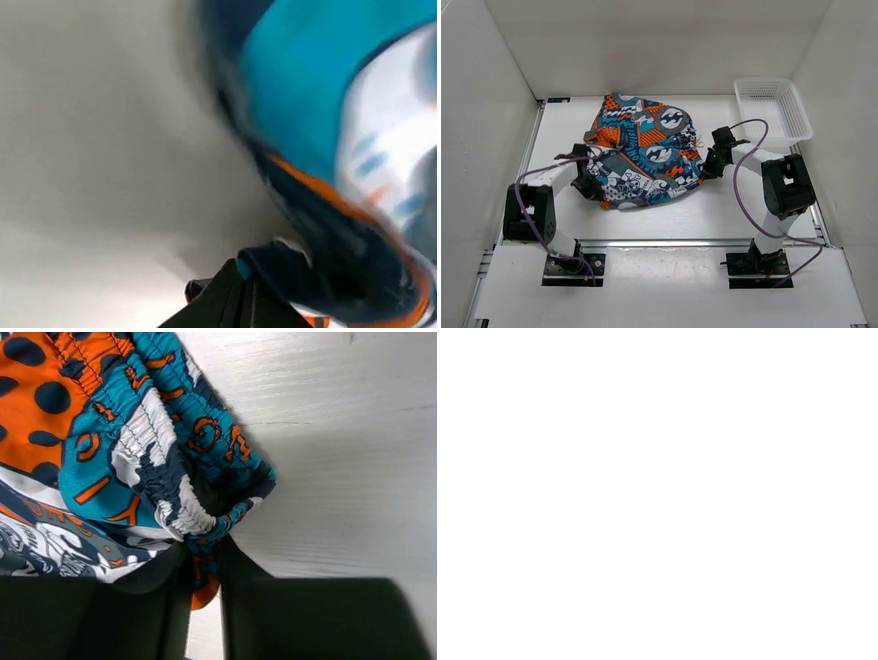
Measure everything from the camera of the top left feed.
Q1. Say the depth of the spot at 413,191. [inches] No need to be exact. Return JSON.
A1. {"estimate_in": 5}

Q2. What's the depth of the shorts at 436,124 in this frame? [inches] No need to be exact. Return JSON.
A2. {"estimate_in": 5}

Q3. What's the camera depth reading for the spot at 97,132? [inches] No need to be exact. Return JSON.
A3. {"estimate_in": 5}

